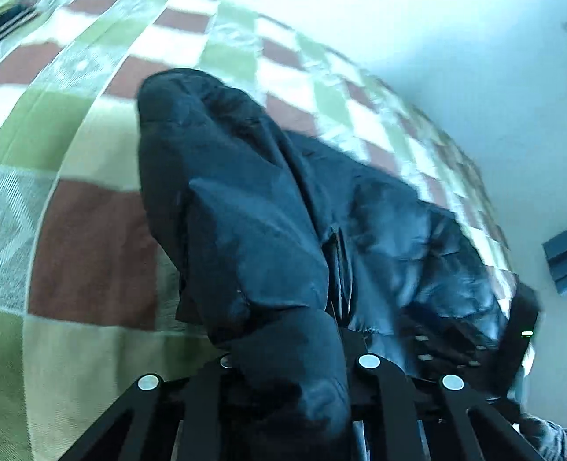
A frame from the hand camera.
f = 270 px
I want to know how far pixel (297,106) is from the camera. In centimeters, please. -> 37.9 centimeters
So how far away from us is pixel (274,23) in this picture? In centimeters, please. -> 52.2 centimeters
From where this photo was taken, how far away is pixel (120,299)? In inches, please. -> 5.8 inches
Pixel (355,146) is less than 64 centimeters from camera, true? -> yes
